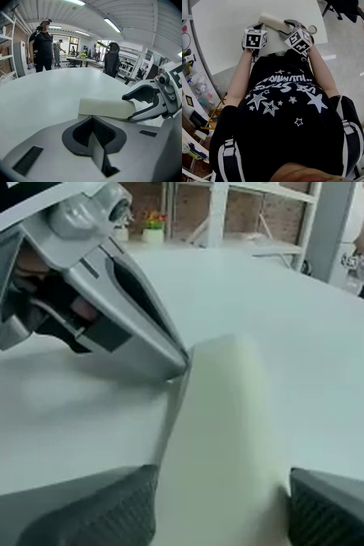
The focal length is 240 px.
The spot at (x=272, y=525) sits 10 centimeters from the camera.
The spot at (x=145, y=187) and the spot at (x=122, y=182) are 17 centimeters apart.
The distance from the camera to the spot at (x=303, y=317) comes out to 31 centimeters.
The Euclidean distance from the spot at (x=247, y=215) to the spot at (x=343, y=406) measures 244 centimeters.
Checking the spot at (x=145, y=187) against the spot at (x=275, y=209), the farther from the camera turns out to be the spot at (x=275, y=209).
